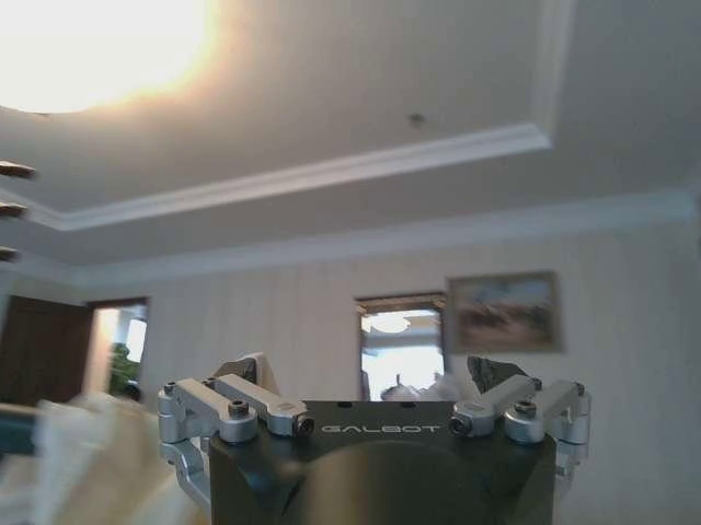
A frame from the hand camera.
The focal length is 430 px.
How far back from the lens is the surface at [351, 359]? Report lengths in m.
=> around 3.597 metres
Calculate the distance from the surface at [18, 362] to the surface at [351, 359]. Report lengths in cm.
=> around 320.2 centimetres
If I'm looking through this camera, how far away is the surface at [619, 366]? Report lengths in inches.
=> around 115.4 inches
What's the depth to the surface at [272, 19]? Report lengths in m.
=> around 1.809 metres
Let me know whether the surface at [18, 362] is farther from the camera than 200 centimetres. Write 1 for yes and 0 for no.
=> 1
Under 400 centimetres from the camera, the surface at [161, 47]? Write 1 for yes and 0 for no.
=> 1
